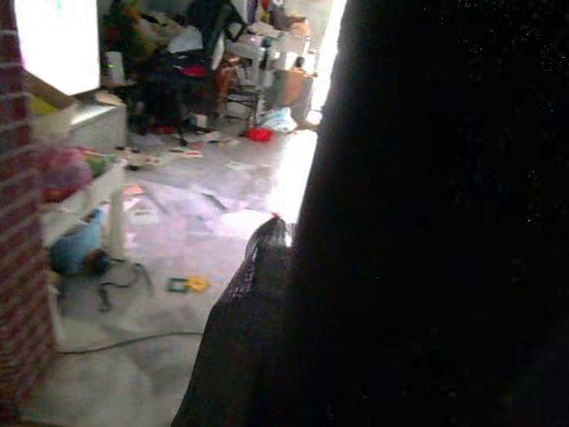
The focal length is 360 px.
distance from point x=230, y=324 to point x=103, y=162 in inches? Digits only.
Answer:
47.7
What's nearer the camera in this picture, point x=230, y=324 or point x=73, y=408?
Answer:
point x=230, y=324
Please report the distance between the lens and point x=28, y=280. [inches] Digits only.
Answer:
29.7
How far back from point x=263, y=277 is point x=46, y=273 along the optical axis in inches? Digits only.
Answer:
29.7
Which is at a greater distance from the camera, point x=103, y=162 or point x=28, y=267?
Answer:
point x=103, y=162
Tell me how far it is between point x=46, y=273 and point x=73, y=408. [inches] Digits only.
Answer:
13.1
